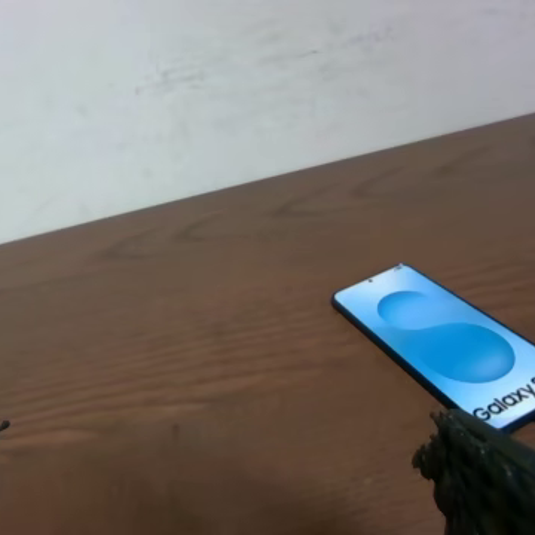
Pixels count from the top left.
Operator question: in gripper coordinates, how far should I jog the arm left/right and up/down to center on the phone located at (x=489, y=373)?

You'd move 17.1 centimeters to the right and 11.3 centimeters down.

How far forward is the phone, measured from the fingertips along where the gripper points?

16.2 centimeters forward.

